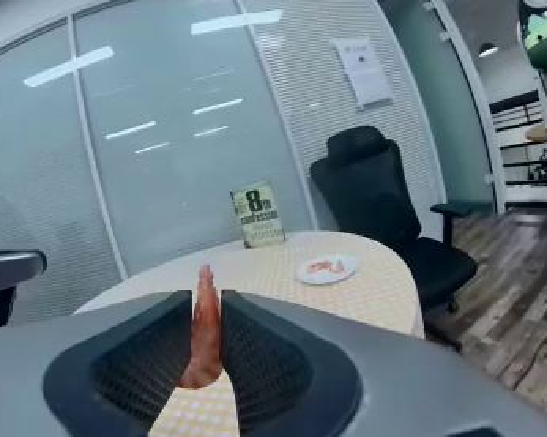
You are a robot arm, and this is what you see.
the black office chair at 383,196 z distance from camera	128.7 cm
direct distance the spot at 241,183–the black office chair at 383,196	75.8 cm
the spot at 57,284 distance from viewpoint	99.9 cm
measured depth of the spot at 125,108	100.9 cm
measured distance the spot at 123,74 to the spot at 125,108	20.7 cm
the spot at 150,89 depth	104.0 cm
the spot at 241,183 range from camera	125.4 cm
